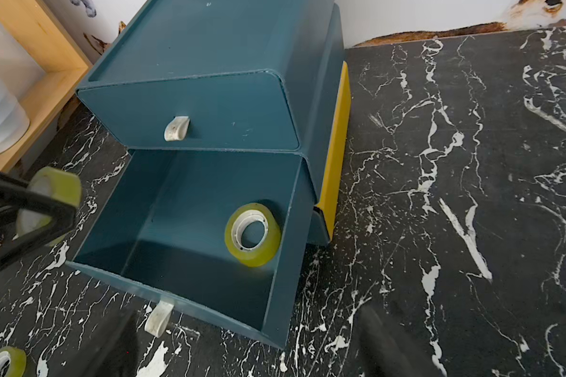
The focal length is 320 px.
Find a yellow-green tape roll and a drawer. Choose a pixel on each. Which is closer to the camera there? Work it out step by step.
Yellow-green tape roll: at (258, 255), depth ≈ 27.0 cm
Drawer: at (153, 247), depth ≈ 33.1 cm
Comparison: 27.0 < 33.1
Closer to the camera: yellow-green tape roll
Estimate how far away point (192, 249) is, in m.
0.31
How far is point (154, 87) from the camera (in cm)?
24.1
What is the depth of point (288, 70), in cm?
20.6
